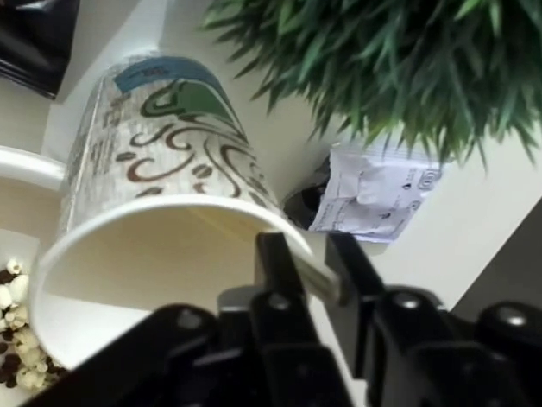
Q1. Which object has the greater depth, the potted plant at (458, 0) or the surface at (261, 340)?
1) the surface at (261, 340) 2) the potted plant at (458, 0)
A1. 2

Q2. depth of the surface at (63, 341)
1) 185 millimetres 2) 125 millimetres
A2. 1

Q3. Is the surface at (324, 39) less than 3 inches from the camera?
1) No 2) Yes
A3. 1

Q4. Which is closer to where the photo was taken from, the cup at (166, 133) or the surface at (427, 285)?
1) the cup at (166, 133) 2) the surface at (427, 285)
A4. 1

